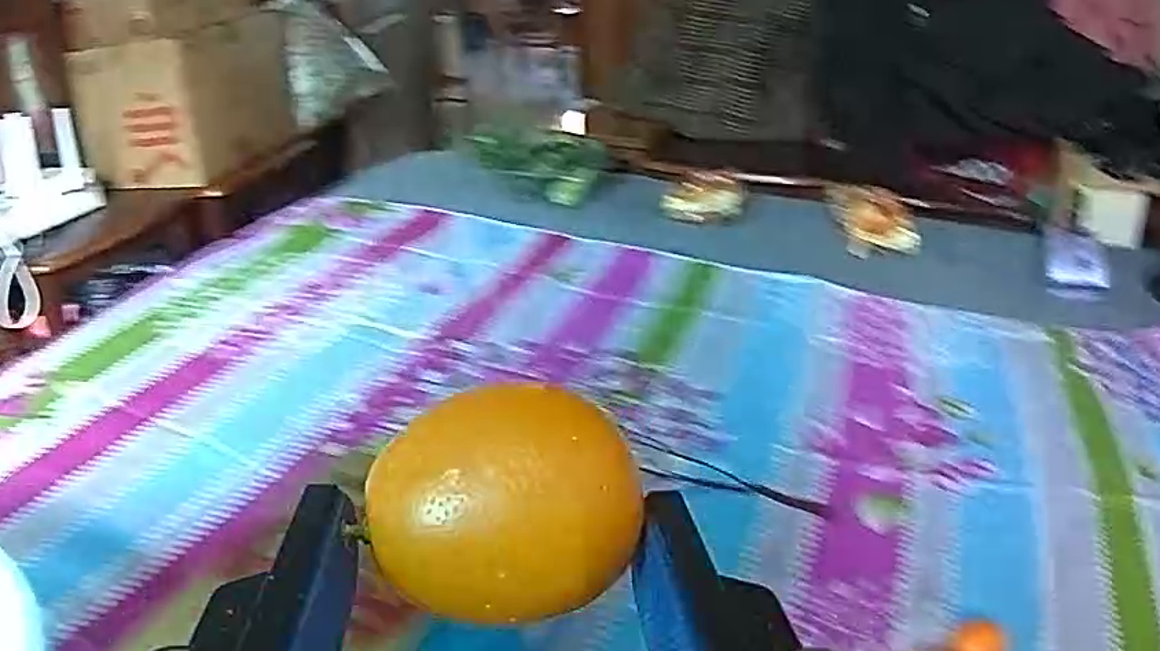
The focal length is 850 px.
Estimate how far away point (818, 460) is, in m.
0.66
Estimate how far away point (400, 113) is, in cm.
273.9
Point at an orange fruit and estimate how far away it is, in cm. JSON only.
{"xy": [505, 503], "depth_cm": 10.3}
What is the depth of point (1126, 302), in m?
0.89
